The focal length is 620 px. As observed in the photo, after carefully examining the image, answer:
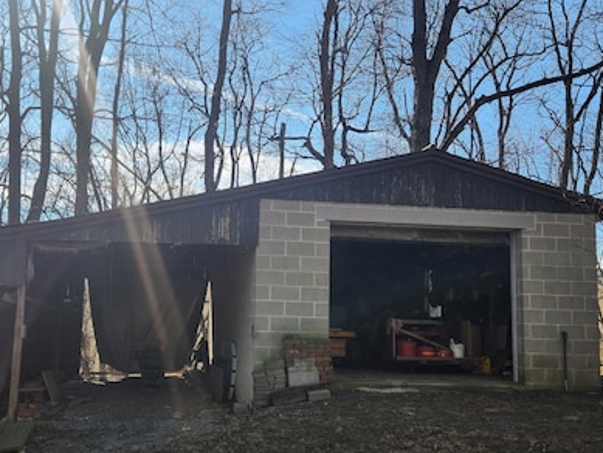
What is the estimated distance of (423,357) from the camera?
1216 cm

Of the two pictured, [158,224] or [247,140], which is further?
[247,140]

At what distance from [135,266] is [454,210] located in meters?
6.88

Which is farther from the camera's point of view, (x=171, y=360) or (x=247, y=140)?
(x=247, y=140)

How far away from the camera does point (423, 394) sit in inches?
382

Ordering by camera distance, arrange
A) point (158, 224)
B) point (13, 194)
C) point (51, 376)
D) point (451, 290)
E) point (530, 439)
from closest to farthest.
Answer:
point (530, 439) → point (158, 224) → point (51, 376) → point (451, 290) → point (13, 194)

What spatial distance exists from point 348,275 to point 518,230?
492cm

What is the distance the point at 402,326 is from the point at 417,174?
3.69 metres

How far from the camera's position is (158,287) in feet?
46.2

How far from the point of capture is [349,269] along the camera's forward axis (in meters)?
14.8

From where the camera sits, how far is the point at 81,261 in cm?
1240

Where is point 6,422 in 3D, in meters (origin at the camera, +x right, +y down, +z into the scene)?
(-4.28, 2.85, 8.42)

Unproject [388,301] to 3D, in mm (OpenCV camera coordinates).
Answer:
(1964, 1746, 14448)

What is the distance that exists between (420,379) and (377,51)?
58.2 ft

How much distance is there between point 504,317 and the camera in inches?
484

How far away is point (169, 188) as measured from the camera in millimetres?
29044

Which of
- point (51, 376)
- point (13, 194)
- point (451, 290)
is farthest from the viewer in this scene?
point (13, 194)

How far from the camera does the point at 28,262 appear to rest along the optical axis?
29.5ft

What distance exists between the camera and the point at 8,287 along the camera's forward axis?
9.81 m

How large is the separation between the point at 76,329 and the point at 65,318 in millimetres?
801

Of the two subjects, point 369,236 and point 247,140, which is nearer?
point 369,236

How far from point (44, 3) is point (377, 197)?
1438 centimetres

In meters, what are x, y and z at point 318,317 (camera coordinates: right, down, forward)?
(0.25, 1.43, 9.70)
